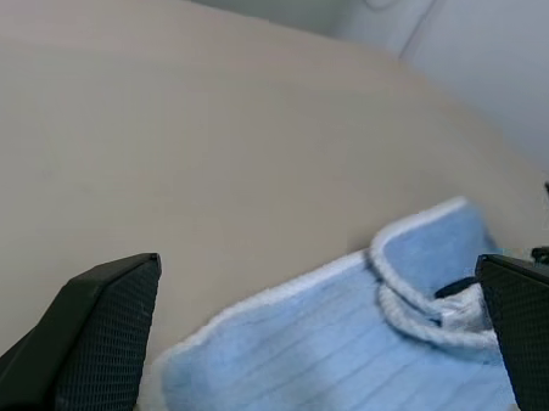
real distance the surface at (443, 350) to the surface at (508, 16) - 79 cm
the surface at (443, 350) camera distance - 24 cm
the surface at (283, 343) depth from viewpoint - 20 cm
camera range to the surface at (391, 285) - 26 cm
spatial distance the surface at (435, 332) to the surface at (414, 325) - 1 cm
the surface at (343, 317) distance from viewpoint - 23 cm
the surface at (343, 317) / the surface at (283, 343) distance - 4 cm
